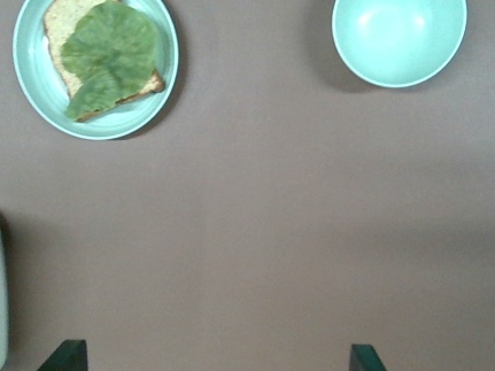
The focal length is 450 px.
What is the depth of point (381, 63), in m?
0.501
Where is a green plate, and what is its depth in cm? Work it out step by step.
Pixel: (43, 86)
Opposite edges: (13, 51), (178, 51)
Size in pixels = 178 - 13 = 165 px
Real size ≈ 19.9 cm
Distance = focal length * real size / size in pixels = 450 * 19.9 / 165 = 54.3 cm
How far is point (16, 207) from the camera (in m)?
0.586
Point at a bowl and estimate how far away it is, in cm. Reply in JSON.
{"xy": [400, 10], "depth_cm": 49.6}
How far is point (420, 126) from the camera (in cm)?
52.4
